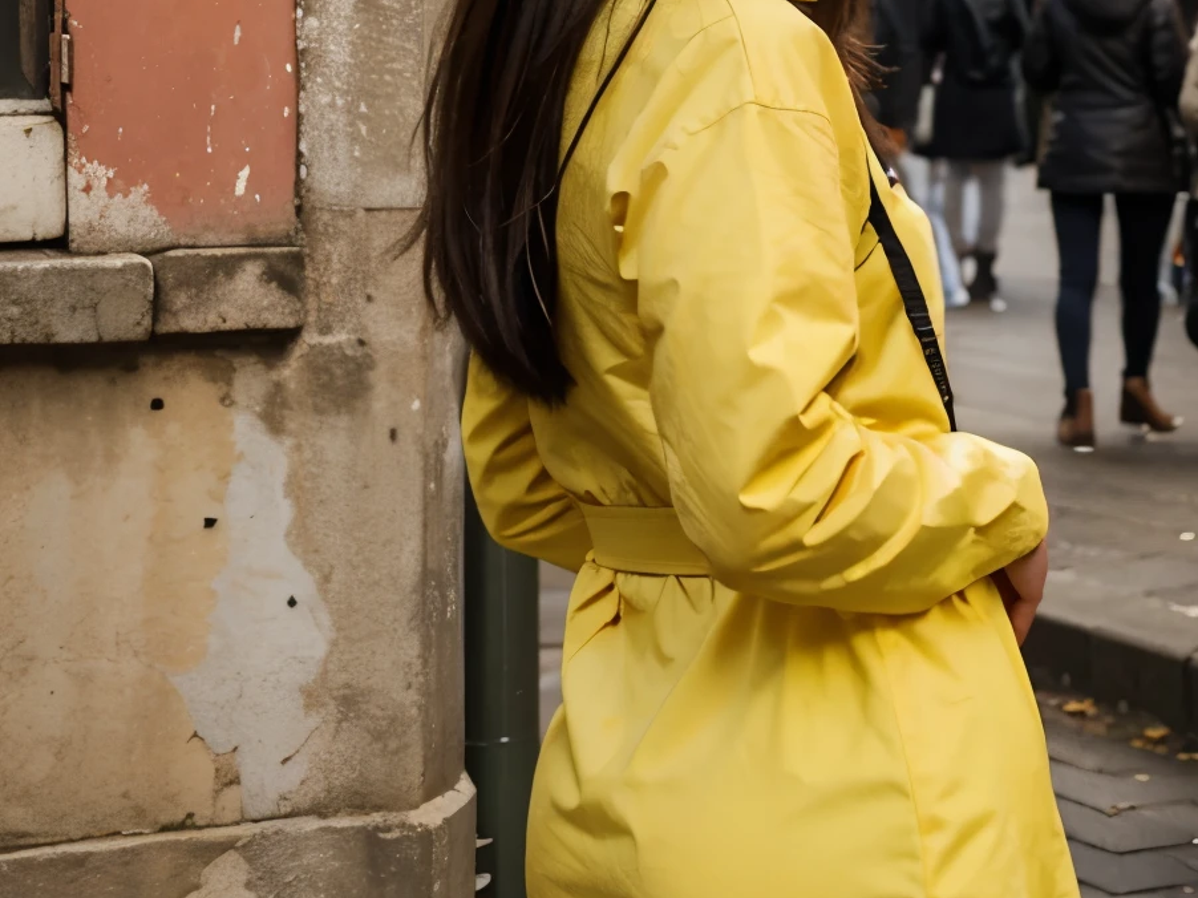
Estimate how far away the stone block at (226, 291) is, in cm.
317.0
